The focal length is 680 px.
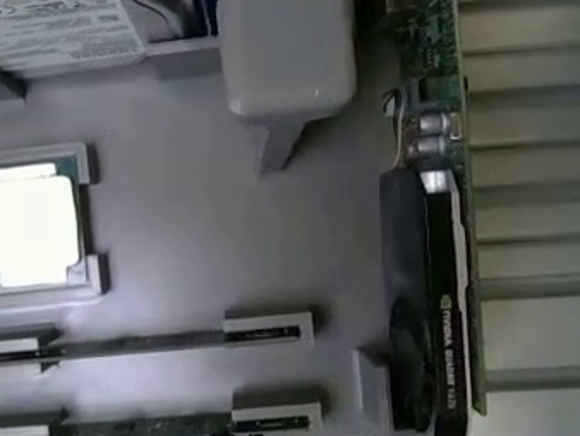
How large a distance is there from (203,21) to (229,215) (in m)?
0.08

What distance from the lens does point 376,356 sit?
0.27 meters

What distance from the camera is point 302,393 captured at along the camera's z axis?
281 mm

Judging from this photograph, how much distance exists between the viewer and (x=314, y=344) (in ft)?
0.93

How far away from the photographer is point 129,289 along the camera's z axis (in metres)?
0.28

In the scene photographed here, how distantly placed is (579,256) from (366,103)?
0.364ft

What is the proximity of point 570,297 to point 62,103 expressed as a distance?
23.1 cm

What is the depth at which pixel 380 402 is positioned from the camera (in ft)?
0.82

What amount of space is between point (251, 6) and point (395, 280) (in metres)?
0.13

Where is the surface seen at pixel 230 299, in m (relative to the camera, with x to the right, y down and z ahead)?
(-0.025, 0.034, 0.283)

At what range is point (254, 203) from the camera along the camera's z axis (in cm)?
28.6

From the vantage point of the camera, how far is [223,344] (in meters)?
0.27

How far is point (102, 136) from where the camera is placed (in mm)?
284

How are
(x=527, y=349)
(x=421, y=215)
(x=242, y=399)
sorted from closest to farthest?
1. (x=421, y=215)
2. (x=242, y=399)
3. (x=527, y=349)

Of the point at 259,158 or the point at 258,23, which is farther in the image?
the point at 259,158

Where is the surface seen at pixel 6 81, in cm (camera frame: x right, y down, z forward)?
(-11.4, -5.5, 26.2)

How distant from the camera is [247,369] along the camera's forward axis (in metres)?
0.28

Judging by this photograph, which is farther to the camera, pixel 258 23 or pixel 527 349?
pixel 527 349

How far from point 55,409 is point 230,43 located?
0.638ft

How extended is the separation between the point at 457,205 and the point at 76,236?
14.7 cm

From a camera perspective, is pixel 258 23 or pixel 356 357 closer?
pixel 258 23

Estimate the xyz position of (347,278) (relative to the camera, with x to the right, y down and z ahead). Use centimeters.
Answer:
(2.3, 2.6, 28.6)

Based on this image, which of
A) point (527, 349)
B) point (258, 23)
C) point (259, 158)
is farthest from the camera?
point (527, 349)
